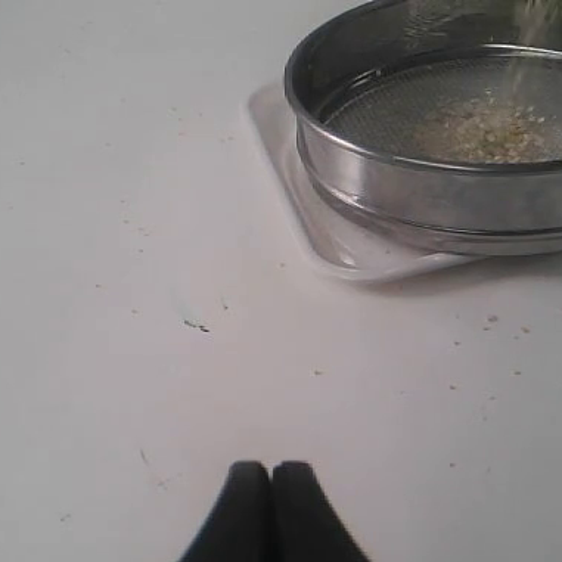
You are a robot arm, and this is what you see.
**Tell me how far the end effector's fingertips are from the white tray at (341, 250). I need it in inches. Tell me briefly.**
About 9.6 inches from the white tray at (341, 250).

**Tell me how far the end effector's fingertips are from the sieve at (397, 92). I need it in inches. Tell me briefly.**
About 14.6 inches from the sieve at (397, 92).

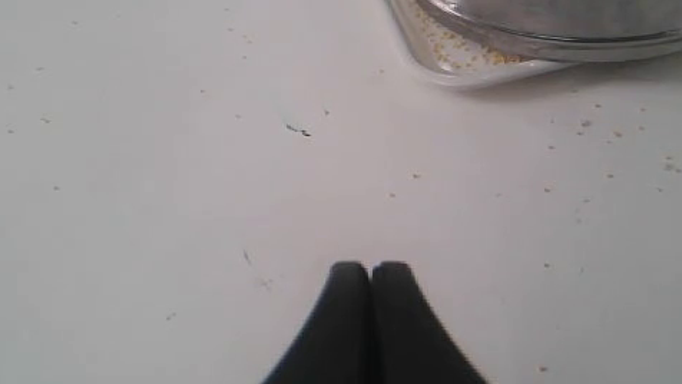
**Tell me how far the end effector's fingertips are from the white tray at (436, 53). I need it in inches. Tell me briefly.**
About 9.7 inches from the white tray at (436, 53).

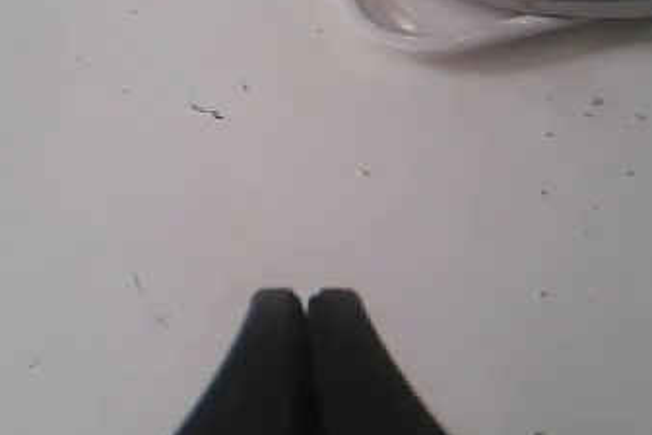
**Tell me how far the end effector's fingertips are from the white tray at (394, 10). I need it in inches. Tell me briefly.**
About 9.6 inches from the white tray at (394, 10).

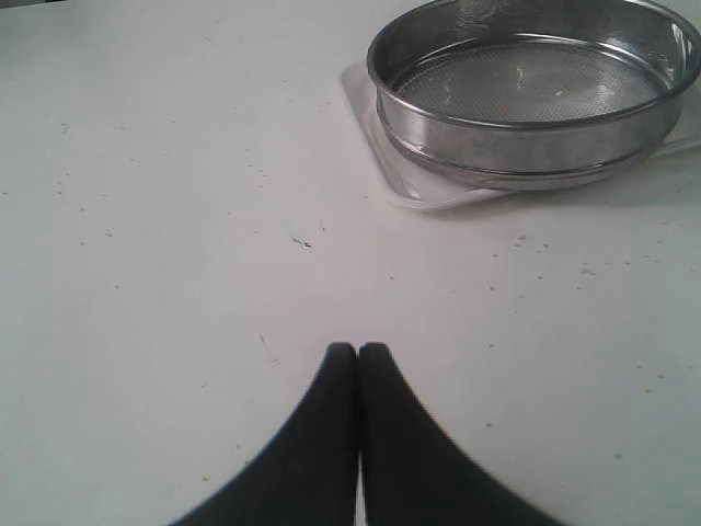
**Tell me how far the end effector's fingertips are from the white tray at (412, 186). I need it in inches. Tell me briefly.**
About 9.6 inches from the white tray at (412, 186).

